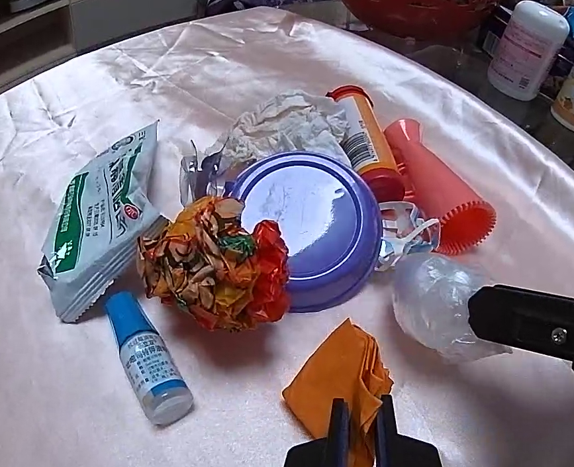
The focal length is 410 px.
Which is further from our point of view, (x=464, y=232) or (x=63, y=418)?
(x=464, y=232)

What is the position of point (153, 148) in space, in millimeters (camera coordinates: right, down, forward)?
(-74, -49, 214)

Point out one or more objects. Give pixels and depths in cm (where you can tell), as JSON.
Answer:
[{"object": "folded orange paper", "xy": [357, 391], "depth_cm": 11.7}, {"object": "small blue bottle", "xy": [151, 358], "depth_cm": 14.1}, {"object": "crumpled clear plastic bag", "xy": [430, 305]}, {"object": "upturned purple bowl", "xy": [307, 226], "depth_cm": 17.5}, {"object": "orange tube", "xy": [363, 140], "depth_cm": 22.3}, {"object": "crumpled orange-red wrapper", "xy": [218, 272], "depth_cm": 12.1}]

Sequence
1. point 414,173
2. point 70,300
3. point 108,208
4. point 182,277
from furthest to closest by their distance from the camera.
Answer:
point 414,173 > point 108,208 > point 70,300 > point 182,277

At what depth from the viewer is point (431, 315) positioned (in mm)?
141

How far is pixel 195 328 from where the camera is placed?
170 mm

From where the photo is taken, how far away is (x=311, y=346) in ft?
0.546

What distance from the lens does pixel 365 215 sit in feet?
0.580

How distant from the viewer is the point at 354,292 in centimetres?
18.5

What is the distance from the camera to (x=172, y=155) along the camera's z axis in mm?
250

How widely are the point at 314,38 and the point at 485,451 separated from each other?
37.7cm

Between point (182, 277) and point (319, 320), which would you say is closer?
point (182, 277)

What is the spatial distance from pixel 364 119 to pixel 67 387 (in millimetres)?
212

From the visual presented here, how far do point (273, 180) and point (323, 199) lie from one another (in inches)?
0.93

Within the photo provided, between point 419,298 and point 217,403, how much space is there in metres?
0.088

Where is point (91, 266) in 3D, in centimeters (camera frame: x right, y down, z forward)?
(-8.3, 1.0, 15.9)

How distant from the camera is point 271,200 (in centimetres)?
17.9

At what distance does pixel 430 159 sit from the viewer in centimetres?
22.0
